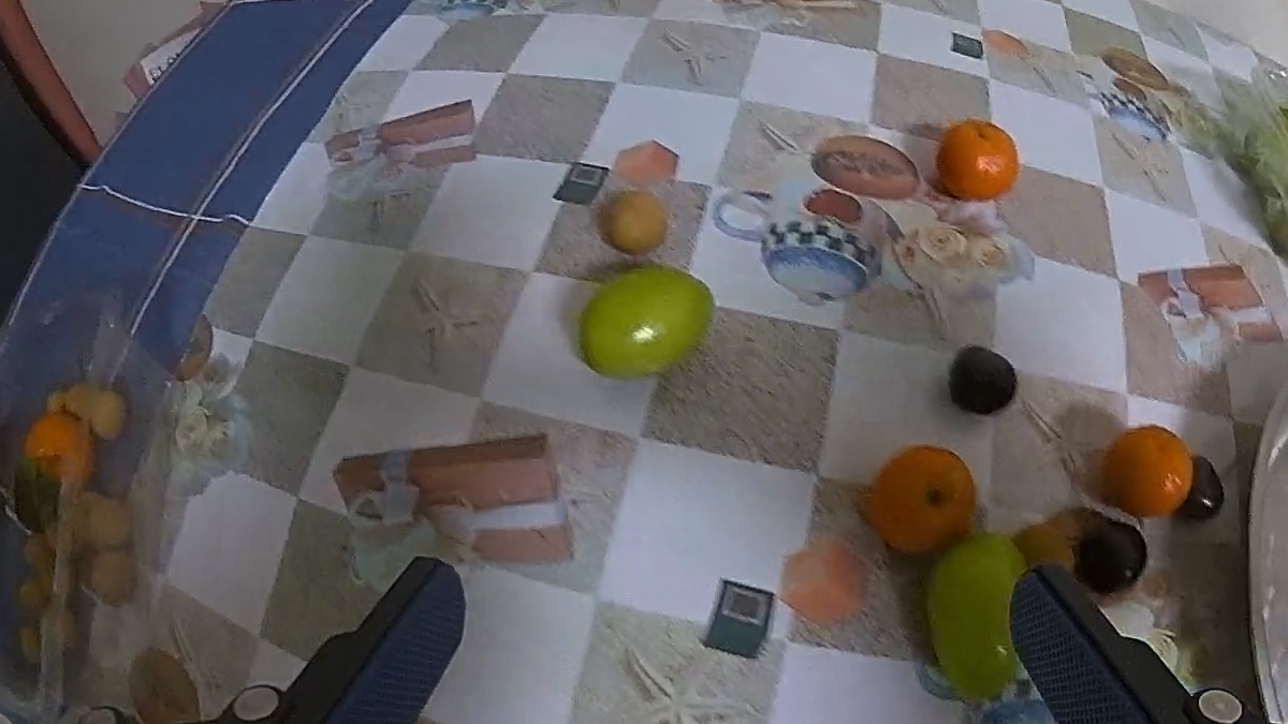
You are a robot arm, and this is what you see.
Operator: A tool is carried from the lime-green fruit located at <645, 319> straight over to the orange located at <979, 154>. Does it head right or left in the picture?
Robot: Right.
Operator: If a caption for this image read 'the lime-green fruit located at <645, 319> is on the left, the orange located at <979, 154> is on the right', would the caption contain an error?
Robot: No.
Operator: Treating the picture as a map oriented with north at the top, which is further south: the orange located at <979, 154> or the lime-green fruit located at <645, 319>?
Robot: The lime-green fruit.
Operator: In pixel coordinates where y counts downward from the top row, which of the orange located at <979, 154> or the lime-green fruit located at <645, 319> has the smaller y value?
Robot: The orange.
